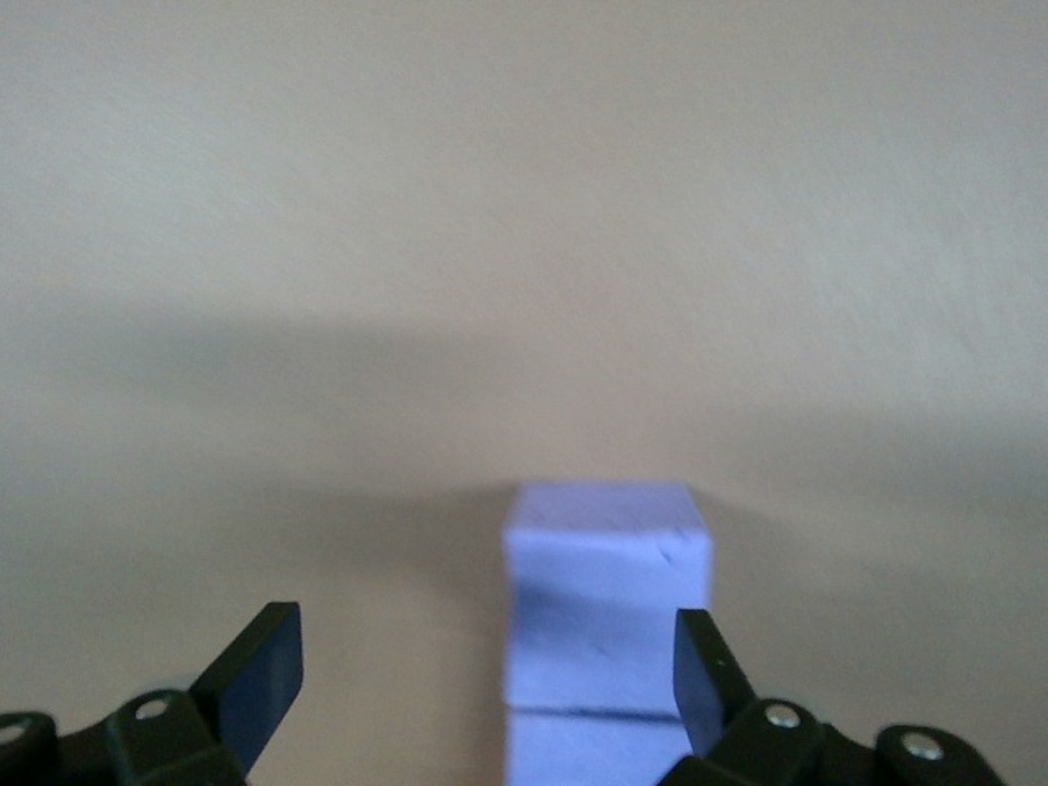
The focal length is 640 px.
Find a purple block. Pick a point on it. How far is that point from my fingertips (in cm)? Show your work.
Where the fingertips would meet: at (489, 640), depth ≈ 16.4 cm
Purple block: at (606, 557), depth ≈ 18.8 cm
Forward = object depth − fingertip depth = 18.8 − 16.4 = 2.4 cm
Right of the fingertips ≈ 3.3 cm
Down from the fingertips ≈ -1.6 cm
Total distance = √(forward² + right² + down²) = √(2.4² + 3.3² + (-1.6)²) = 4.4 cm
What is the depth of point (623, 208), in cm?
23.1
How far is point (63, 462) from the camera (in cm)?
26.6
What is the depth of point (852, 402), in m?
0.234
